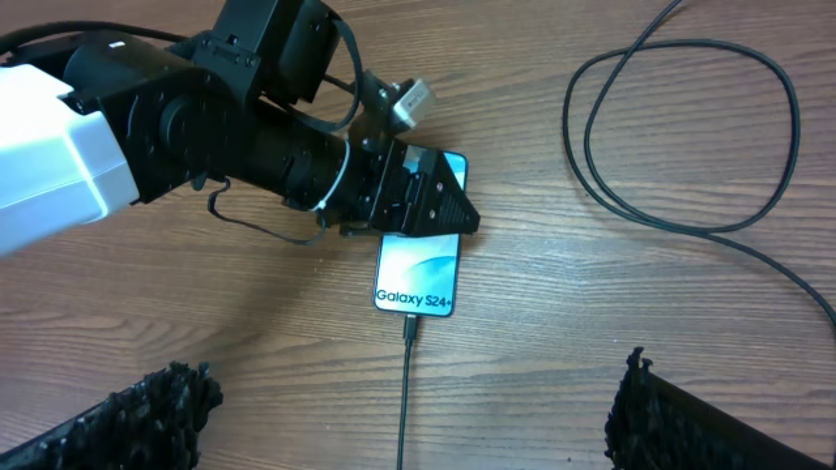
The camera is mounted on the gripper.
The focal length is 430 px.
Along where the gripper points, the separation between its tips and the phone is 28.5 centimeters.
